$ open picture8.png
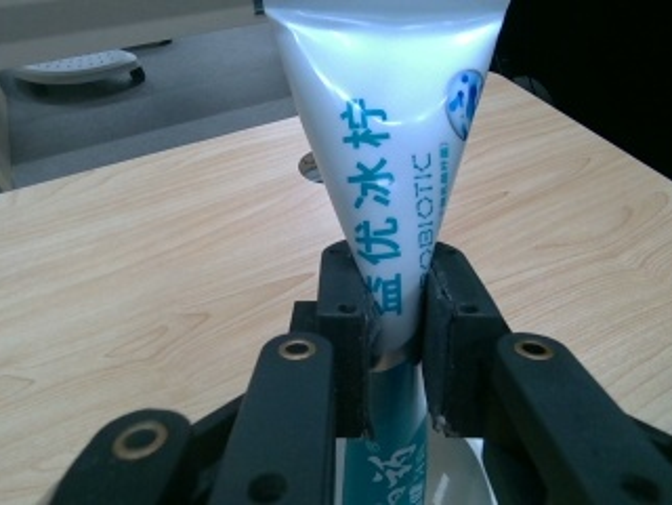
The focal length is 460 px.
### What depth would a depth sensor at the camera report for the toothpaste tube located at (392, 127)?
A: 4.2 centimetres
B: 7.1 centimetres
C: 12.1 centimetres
B: 7.1 centimetres

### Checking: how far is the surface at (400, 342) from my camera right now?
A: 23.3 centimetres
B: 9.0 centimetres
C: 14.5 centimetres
B: 9.0 centimetres

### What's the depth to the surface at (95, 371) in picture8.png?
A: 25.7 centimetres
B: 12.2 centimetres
A: 25.7 centimetres

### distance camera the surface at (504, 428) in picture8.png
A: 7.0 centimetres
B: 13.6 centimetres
A: 7.0 centimetres

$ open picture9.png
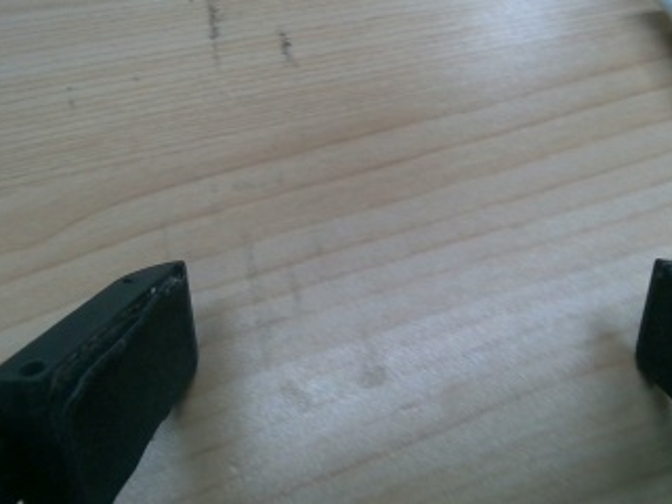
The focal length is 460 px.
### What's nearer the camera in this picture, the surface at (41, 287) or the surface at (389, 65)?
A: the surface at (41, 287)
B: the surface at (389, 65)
A: the surface at (41, 287)

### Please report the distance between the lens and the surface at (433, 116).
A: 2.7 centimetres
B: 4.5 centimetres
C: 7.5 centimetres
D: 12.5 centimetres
D: 12.5 centimetres

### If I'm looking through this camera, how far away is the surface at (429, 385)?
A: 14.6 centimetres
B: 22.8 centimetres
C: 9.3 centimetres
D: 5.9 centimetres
C: 9.3 centimetres

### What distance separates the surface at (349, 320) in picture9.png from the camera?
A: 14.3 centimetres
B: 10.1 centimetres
B: 10.1 centimetres

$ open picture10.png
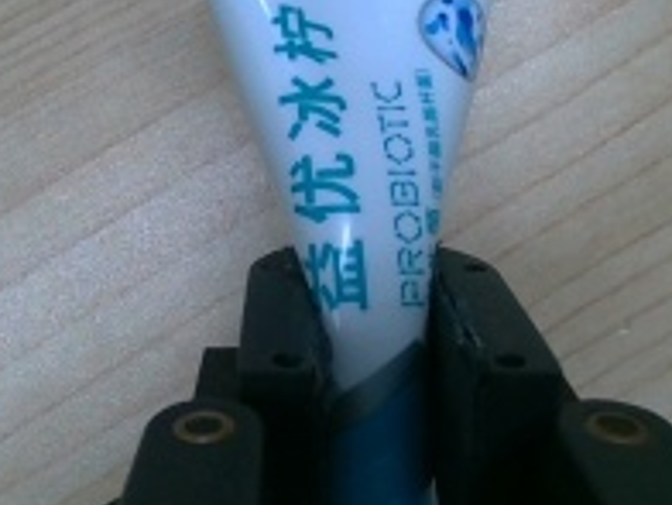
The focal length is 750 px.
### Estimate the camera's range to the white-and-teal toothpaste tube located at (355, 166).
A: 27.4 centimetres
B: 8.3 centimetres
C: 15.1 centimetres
B: 8.3 centimetres

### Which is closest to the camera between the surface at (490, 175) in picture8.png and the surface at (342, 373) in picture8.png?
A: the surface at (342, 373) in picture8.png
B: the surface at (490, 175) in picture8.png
A: the surface at (342, 373) in picture8.png

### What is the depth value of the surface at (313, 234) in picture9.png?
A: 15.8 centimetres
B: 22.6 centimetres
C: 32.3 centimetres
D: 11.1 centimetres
D: 11.1 centimetres

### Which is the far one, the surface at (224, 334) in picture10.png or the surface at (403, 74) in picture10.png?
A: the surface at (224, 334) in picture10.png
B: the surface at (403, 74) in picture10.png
A: the surface at (224, 334) in picture10.png

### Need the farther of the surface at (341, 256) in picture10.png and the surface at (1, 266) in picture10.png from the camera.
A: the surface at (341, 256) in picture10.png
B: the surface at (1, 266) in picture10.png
B: the surface at (1, 266) in picture10.png

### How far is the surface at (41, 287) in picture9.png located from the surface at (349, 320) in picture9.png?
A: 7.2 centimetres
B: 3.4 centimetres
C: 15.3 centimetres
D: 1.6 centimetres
A: 7.2 centimetres

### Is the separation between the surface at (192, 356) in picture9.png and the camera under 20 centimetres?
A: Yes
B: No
A: Yes

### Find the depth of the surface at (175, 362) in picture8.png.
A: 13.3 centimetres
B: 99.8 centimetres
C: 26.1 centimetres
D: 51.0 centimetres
C: 26.1 centimetres

